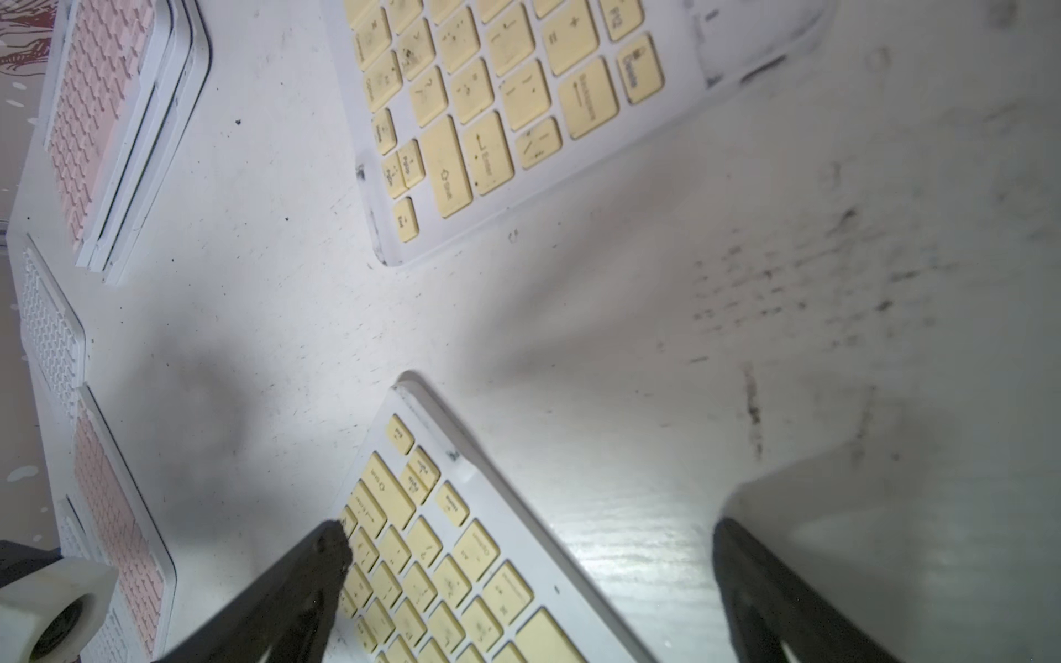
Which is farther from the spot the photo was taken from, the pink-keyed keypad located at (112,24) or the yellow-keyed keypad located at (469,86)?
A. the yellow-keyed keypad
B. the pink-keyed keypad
B
